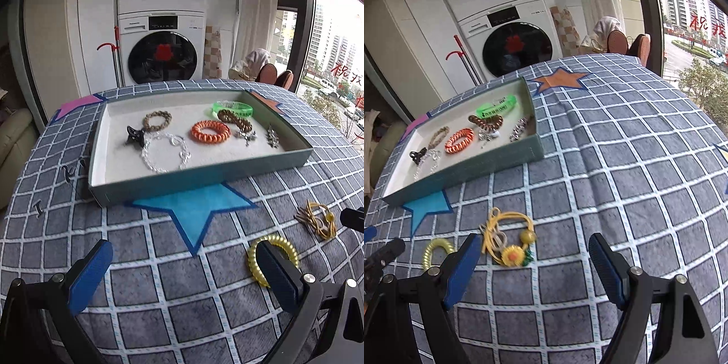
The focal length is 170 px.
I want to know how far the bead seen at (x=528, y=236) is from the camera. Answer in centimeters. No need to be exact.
around 14 cm
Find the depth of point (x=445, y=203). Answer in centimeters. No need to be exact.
around 20 cm
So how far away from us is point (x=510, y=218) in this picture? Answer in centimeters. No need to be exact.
around 17 cm
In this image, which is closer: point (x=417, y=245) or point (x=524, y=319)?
point (x=524, y=319)
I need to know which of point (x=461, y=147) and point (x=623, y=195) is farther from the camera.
point (x=461, y=147)
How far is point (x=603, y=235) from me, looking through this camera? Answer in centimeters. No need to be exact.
around 14 cm
